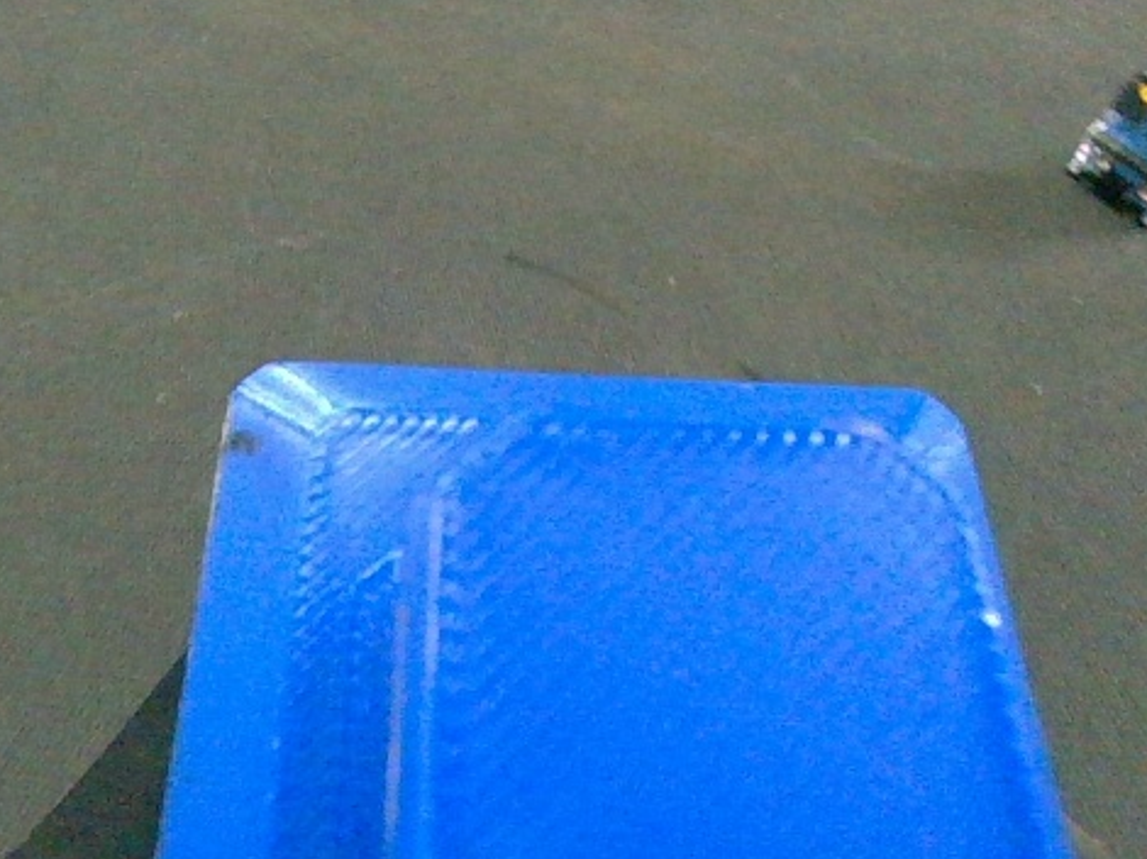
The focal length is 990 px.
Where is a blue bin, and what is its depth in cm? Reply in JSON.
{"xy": [577, 660], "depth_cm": 6.2}
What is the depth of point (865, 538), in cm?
6.4
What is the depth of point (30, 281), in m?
0.283
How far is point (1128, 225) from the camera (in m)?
0.313
